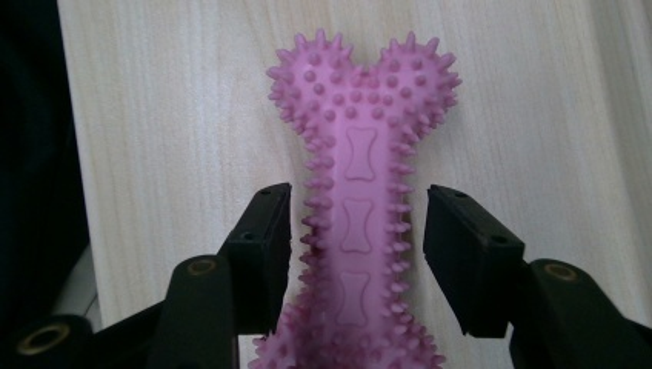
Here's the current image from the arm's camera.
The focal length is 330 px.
In the real scene, the surface at (312, 37) and the surface at (489, 59) are separated by 6.6 centimetres, point to point.
As the crow flies, the surface at (379, 39) to the surface at (591, 251) is 10.9 centimetres.
The surface at (489, 59) sits 12.3 centimetres from the camera.
The surface at (274, 319) sits 7.8 centimetres from the camera.
The distance between the lens and the surface at (640, 179) is 11.8 centimetres.
The surface at (252, 157) appears at a camera distance of 12.7 centimetres.
The z-distance from the camera to the surface at (312, 37) is 12.7 centimetres.
